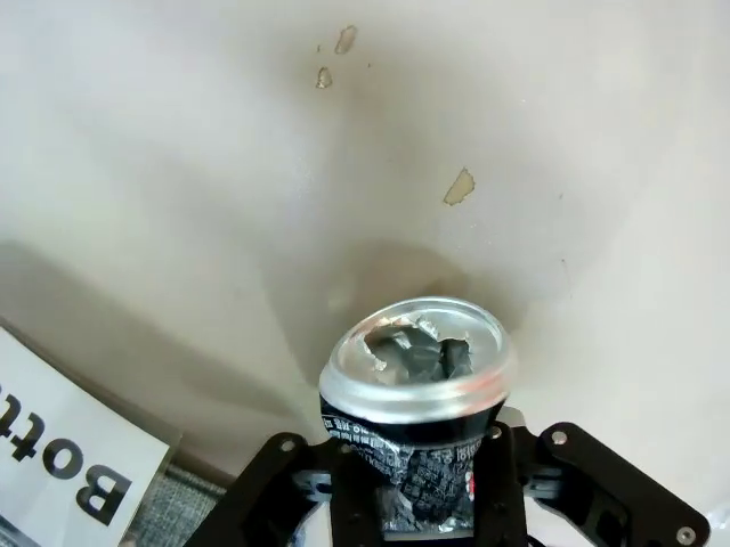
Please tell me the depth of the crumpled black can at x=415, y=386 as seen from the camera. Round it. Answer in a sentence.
Measured from the camera, the crumpled black can at x=415, y=386 is 10 centimetres away.
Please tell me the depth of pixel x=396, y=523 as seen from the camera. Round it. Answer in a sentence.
Measured from the camera, pixel x=396, y=523 is 9 centimetres away.
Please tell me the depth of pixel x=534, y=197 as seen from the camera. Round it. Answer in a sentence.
Measured from the camera, pixel x=534, y=197 is 13 centimetres away.
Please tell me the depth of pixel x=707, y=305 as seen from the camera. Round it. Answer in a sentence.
Measured from the camera, pixel x=707, y=305 is 14 centimetres away.
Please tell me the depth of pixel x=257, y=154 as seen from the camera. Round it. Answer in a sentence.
Measured from the camera, pixel x=257, y=154 is 12 centimetres away.
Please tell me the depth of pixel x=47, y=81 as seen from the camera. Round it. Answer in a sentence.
Measured from the camera, pixel x=47, y=81 is 11 centimetres away.
